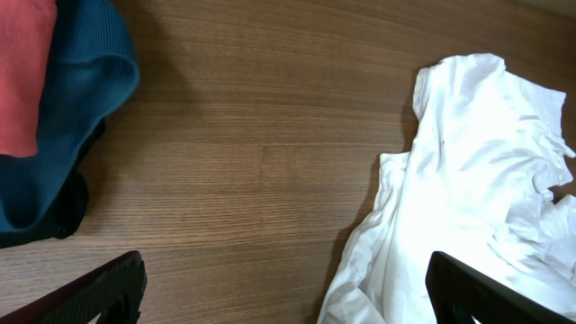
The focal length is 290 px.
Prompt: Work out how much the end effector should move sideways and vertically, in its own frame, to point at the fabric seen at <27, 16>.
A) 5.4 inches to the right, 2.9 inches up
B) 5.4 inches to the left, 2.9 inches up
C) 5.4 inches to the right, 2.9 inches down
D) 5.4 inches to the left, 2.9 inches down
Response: B

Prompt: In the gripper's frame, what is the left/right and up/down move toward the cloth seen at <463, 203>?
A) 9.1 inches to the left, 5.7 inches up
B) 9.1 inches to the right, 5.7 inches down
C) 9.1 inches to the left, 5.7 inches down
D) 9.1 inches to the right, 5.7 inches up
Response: B

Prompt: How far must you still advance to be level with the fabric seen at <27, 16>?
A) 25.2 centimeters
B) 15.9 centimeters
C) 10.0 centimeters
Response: C

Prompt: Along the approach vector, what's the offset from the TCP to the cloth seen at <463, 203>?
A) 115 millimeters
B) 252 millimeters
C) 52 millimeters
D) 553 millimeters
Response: B

